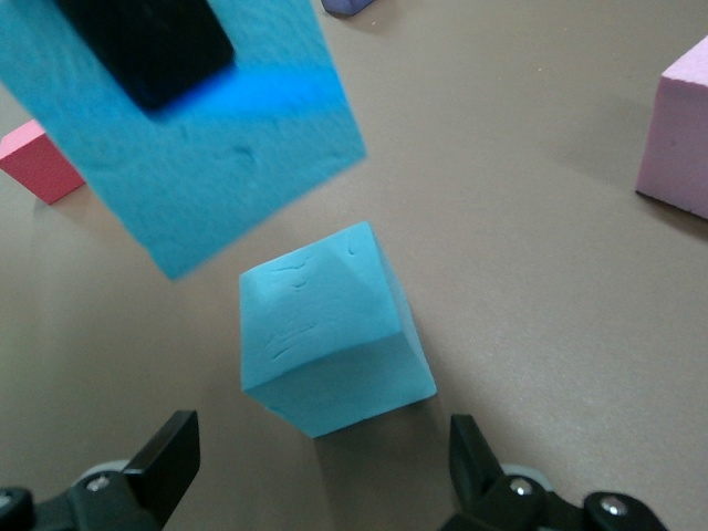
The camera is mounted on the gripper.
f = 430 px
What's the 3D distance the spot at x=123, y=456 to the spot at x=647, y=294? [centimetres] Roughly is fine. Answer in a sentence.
distance from the spot at x=123, y=456 to the spot at x=647, y=294 is roughly 27 cm
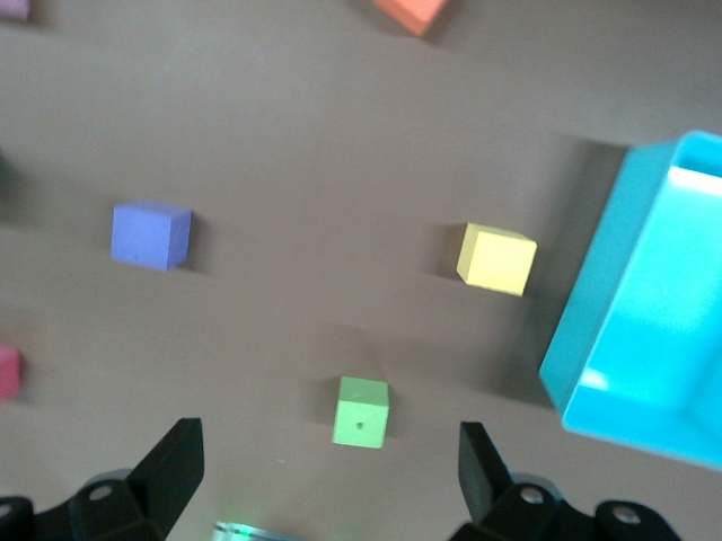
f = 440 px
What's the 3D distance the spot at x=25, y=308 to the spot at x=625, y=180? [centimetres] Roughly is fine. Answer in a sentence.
distance from the spot at x=25, y=308 to the spot at x=625, y=180 is roughly 75 cm
